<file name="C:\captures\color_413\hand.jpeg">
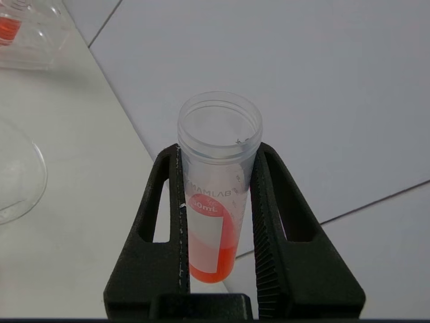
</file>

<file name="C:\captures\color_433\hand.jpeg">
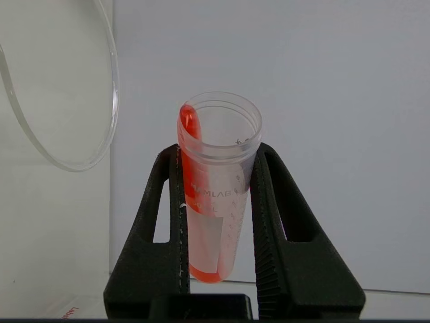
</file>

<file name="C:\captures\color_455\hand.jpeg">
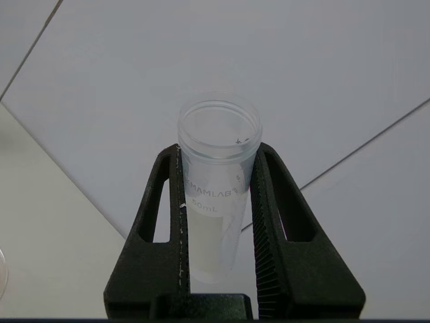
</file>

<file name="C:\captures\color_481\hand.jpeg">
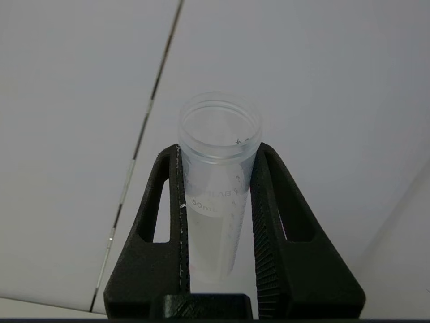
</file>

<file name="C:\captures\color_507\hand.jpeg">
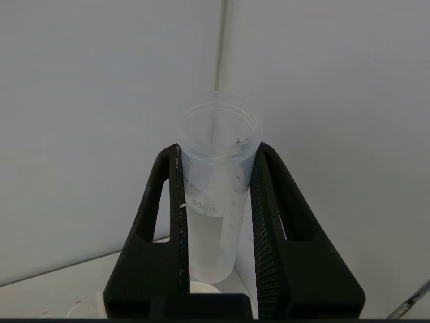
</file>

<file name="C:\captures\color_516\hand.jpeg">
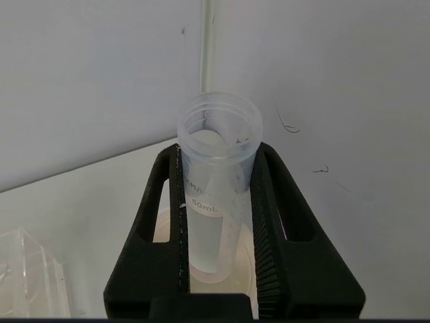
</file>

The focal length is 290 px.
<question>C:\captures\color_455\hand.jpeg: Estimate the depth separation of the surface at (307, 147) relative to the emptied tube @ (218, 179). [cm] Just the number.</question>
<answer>21.9</answer>
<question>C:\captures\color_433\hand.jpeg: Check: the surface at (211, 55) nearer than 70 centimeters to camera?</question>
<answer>Yes.</answer>
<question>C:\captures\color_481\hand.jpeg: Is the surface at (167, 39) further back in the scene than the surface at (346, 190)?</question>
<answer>No.</answer>
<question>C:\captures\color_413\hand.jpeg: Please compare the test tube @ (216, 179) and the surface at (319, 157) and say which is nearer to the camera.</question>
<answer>test tube @ (216, 179)</answer>
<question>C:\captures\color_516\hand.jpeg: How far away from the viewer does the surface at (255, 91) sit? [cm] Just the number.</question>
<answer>24.2</answer>
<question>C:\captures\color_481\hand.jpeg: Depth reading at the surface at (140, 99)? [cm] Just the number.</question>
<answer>33.2</answer>
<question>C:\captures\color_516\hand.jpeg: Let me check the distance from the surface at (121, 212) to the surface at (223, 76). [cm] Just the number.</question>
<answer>16.4</answer>
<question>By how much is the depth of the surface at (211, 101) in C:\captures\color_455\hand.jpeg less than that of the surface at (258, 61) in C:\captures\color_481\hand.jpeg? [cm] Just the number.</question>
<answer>17.8</answer>
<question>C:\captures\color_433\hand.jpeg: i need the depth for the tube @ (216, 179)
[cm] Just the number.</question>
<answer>9.0</answer>
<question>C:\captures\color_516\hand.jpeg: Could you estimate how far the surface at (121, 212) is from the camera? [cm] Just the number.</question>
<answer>27.6</answer>
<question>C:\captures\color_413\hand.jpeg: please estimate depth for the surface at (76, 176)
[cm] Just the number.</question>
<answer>32.1</answer>
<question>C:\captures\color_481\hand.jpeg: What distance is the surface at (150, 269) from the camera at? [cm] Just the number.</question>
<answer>9.5</answer>
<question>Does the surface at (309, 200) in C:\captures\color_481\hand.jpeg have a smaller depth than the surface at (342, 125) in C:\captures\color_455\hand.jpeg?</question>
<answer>No.</answer>
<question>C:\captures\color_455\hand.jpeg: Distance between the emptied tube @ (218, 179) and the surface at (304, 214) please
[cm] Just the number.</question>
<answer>4.6</answer>
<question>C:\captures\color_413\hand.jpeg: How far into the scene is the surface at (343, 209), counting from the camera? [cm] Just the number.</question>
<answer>33.3</answer>
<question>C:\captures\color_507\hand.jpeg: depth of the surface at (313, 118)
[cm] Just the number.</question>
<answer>24.3</answer>
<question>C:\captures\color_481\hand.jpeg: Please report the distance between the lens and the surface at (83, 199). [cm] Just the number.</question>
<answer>37.1</answer>
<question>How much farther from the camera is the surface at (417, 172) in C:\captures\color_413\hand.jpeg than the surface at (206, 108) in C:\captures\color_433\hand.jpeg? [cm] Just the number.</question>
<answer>19.7</answer>
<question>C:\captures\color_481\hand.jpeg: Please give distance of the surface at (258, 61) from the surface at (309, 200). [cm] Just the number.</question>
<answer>21.4</answer>
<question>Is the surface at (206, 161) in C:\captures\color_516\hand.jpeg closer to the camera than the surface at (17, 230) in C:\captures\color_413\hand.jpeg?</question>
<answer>Yes.</answer>
